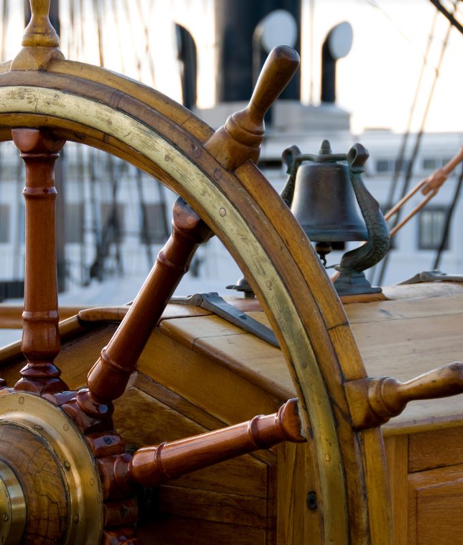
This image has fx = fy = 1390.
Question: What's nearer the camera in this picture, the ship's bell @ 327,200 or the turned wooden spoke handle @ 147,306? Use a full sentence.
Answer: Looking at the ship's bell @ 327,200 and the turned wooden spoke handle @ 147,306, the camera sits closer to the turned wooden spoke handle.

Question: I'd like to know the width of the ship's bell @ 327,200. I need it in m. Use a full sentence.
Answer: The ship's bell @ 327,200 has a width of 0.200 m.

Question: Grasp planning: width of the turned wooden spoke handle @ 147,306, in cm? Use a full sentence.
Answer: For the turned wooden spoke handle @ 147,306, the width is 4.9 cm.

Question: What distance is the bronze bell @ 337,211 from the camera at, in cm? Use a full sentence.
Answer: The camera is separated from the bronze bell @ 337,211 by 310.4 cm.

